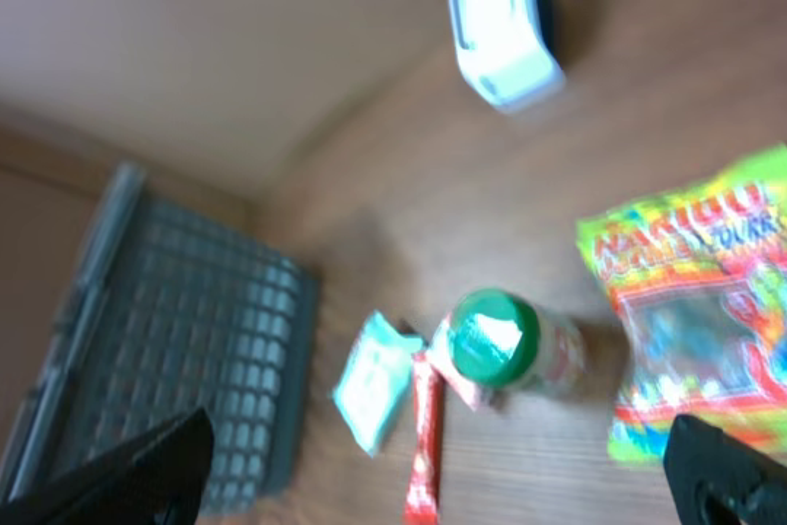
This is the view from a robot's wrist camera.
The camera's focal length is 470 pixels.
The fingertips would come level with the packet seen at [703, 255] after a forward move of 18.8cm.
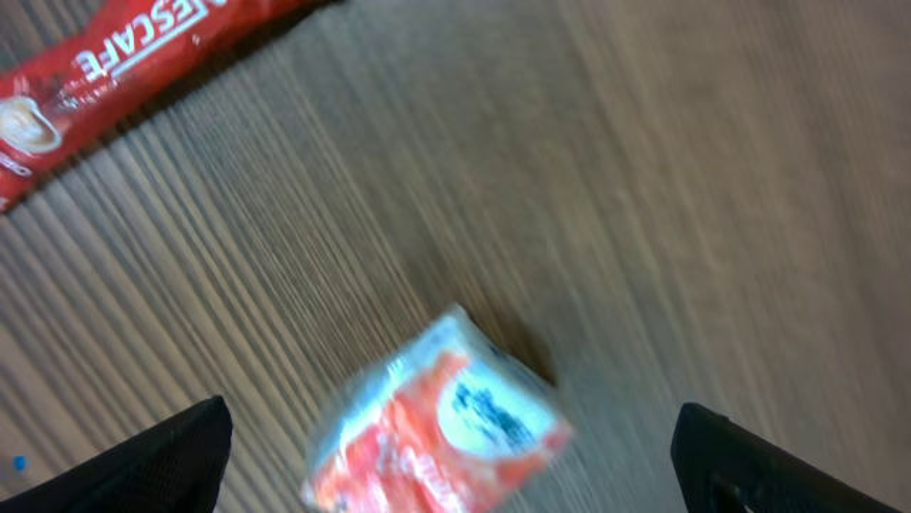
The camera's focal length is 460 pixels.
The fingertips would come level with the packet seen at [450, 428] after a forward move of 3.0cm.
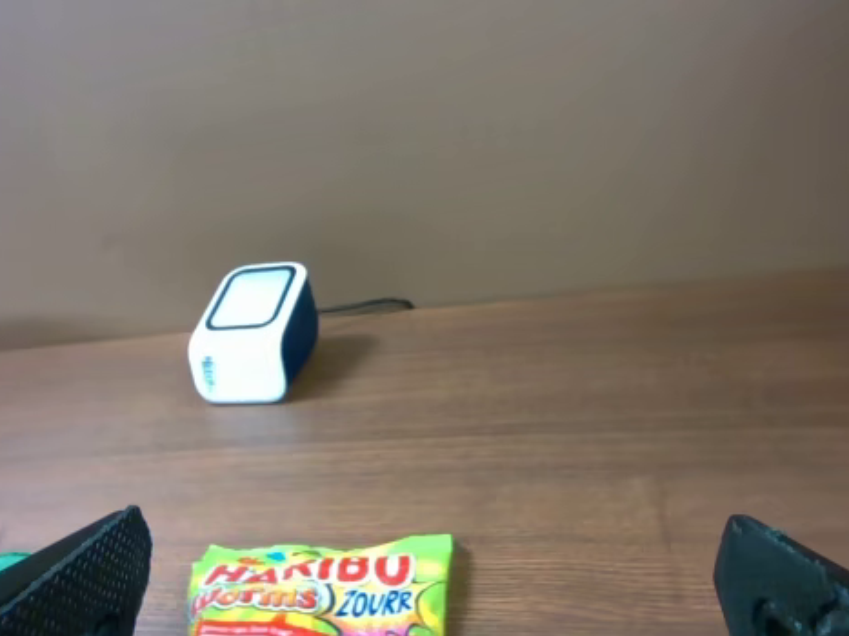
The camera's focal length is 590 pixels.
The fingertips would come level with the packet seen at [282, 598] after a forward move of 12.6cm.
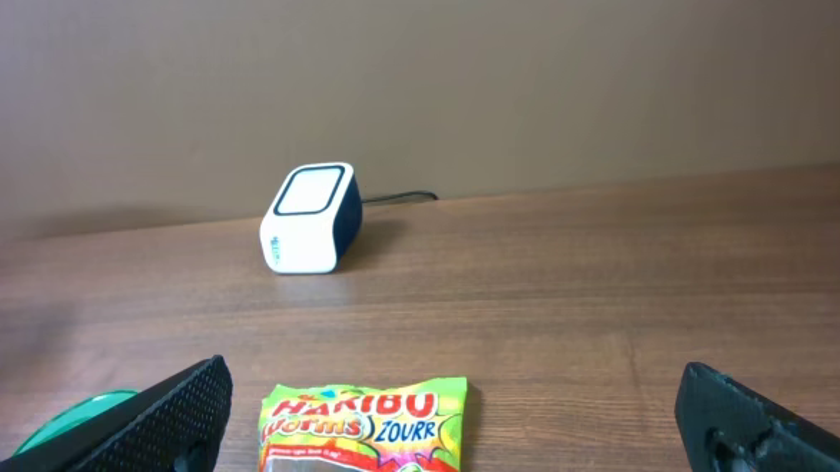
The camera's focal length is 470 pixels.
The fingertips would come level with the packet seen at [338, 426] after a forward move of 12.7cm.
